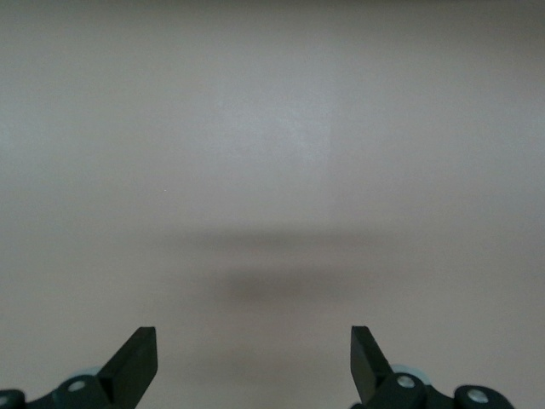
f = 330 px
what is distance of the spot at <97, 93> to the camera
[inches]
21.3 in
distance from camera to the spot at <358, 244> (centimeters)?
55.7 cm
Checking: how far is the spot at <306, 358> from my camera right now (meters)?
0.579 m
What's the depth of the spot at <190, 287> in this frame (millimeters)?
570 mm
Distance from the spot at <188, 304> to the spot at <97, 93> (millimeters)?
386 mm
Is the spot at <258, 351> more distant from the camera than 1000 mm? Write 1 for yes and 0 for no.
0
